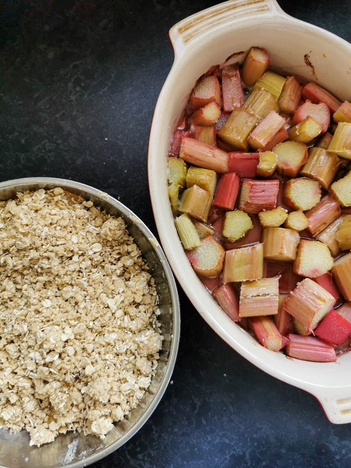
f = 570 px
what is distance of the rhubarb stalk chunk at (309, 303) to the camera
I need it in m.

0.354m.

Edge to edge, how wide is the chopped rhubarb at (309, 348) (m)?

0.016m.

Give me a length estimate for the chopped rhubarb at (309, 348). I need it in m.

0.031m.

